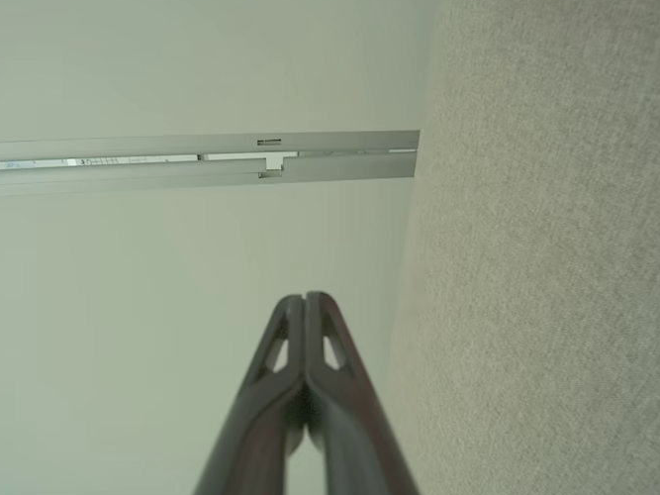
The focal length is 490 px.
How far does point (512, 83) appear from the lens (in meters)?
0.239

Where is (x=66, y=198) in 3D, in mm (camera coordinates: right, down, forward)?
(-363, -68, 647)

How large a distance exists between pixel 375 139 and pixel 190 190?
0.857ft

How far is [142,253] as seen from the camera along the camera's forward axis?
2.296 feet

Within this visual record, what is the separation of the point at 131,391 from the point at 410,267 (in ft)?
2.084

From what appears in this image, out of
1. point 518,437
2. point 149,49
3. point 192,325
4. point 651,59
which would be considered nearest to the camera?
point 651,59

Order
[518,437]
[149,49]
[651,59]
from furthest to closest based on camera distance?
[149,49]
[518,437]
[651,59]

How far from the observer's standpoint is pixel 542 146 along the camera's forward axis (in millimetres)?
215

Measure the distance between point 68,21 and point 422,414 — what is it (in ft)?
1.863

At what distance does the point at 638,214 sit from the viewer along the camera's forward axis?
0.546ft

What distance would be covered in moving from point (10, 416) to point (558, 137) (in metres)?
0.975

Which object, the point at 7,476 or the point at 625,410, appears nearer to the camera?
the point at 625,410

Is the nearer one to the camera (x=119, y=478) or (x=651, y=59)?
(x=651, y=59)

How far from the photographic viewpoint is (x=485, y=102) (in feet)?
0.867

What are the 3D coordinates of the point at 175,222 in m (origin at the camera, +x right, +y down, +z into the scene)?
(-0.220, -0.035, 0.683)

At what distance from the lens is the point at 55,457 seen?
34.76 inches

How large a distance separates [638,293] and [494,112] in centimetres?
12.3

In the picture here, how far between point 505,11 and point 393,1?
384mm

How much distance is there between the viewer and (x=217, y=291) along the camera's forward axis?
745mm

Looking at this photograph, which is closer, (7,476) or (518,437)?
(518,437)

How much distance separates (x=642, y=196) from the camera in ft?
0.538

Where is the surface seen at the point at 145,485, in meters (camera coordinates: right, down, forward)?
(-0.378, 0.493, 0.952)

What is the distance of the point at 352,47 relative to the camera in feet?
1.984
